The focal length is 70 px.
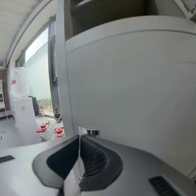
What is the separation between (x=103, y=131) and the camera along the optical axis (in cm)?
11.7

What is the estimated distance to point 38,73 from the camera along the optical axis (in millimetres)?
1296

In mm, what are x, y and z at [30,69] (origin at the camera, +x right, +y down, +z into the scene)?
(-1826, -828, 1423)

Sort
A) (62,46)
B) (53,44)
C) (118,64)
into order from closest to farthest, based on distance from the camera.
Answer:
(118,64), (62,46), (53,44)

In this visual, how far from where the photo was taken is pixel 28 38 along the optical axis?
3.796ft

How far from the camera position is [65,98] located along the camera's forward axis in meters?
0.128

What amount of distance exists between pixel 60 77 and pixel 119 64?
10.4 cm

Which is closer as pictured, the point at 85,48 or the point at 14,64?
the point at 85,48

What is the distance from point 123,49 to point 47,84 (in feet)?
5.100

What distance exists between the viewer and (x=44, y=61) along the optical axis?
118.0 cm

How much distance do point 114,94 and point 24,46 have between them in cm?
310.8

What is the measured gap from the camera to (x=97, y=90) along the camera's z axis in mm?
108

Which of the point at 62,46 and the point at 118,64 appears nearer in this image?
the point at 118,64

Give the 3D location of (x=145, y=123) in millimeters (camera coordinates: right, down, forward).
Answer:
(67, 34, 95)

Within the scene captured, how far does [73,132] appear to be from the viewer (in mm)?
138

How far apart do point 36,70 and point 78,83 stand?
195.3 cm

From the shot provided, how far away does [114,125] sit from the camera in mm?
109

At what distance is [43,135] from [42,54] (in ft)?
5.357

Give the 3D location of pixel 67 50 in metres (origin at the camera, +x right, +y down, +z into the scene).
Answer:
(-0.050, -0.087, 0.111)

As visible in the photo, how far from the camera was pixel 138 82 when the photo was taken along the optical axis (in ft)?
0.295

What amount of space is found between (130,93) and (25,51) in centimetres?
319.7

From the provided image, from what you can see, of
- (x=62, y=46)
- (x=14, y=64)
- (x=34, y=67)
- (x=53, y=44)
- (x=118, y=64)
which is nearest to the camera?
(x=118, y=64)

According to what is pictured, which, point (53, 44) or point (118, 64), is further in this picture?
point (53, 44)
